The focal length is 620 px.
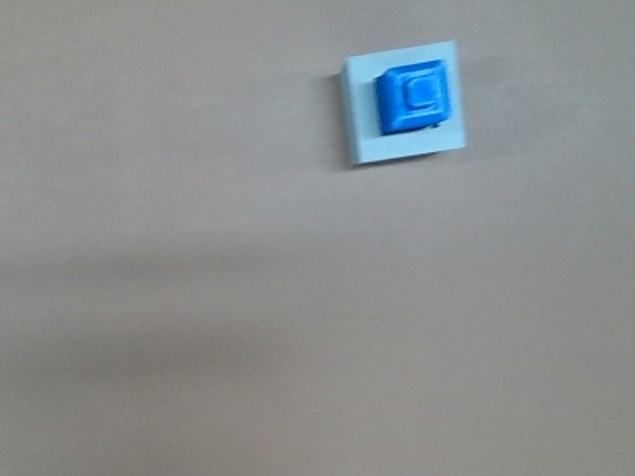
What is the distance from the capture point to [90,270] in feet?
2.009

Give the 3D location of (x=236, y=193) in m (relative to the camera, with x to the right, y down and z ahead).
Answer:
(-0.081, -0.045, 0.615)

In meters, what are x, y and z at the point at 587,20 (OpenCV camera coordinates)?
(0.254, -0.206, 0.617)

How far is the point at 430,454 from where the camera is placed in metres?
0.643

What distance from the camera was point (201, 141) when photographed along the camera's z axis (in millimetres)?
609

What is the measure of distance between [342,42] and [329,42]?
1.2 cm

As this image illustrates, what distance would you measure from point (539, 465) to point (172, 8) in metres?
0.592

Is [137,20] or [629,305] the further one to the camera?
[629,305]

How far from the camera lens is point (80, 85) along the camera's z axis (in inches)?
23.59

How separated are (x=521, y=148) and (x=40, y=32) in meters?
0.485

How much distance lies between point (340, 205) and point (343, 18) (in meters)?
0.180

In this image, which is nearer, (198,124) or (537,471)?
(198,124)

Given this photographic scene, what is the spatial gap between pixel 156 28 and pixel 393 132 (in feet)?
0.848

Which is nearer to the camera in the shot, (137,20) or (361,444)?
(137,20)

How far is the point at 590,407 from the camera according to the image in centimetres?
64.6

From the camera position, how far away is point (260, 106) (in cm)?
61.0

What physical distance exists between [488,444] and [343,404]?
0.155m

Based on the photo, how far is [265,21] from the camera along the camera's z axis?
0.603 m

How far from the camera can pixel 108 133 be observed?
604 mm

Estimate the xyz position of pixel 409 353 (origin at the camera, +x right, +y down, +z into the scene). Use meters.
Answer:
(0.092, 0.117, 0.633)

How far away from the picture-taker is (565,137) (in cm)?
62.4
